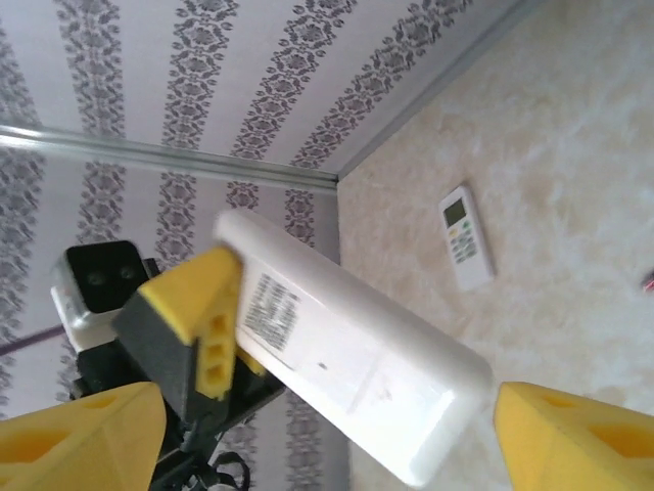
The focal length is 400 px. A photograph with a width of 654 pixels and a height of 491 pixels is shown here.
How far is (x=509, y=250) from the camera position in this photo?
1.528ft

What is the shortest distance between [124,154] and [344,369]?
79.0 centimetres

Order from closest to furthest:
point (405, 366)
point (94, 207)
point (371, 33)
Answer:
point (405, 366) < point (371, 33) < point (94, 207)

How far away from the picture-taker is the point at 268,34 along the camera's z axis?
542 millimetres

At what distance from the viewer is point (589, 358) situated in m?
0.37

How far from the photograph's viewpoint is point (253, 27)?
1.732 feet

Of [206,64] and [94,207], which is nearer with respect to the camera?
[206,64]

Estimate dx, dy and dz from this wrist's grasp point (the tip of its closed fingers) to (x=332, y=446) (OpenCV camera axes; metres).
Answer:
(0.011, 0.374, 0.740)

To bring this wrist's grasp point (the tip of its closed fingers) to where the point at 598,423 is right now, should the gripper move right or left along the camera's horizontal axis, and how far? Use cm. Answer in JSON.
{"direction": "right", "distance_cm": 4.7}

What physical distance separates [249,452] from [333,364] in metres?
0.72

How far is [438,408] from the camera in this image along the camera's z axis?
13.4 cm

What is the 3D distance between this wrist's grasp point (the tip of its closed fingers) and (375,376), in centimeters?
5.5

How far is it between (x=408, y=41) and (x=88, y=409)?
0.60 metres

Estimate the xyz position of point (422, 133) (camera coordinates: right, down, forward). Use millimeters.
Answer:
(151, -184, 636)

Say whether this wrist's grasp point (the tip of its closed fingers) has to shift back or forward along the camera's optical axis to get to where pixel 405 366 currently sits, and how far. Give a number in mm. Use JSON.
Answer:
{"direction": "forward", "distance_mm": 45}

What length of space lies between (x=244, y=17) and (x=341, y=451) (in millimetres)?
803

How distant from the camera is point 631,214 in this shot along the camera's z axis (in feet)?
1.14

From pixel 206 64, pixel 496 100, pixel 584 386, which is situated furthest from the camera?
pixel 206 64

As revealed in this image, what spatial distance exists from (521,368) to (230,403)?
1.183ft

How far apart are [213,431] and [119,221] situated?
696 mm

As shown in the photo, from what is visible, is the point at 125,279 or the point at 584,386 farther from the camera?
the point at 584,386

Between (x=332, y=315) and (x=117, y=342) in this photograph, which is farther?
(x=117, y=342)

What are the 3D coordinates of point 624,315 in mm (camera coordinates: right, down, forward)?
(260, 57, 347)

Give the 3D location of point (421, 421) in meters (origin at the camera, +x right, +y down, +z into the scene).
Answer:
(0.032, 0.059, 0.137)

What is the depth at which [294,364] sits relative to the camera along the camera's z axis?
0.534 ft

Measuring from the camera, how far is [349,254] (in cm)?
83.4

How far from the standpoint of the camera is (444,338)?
0.14 m
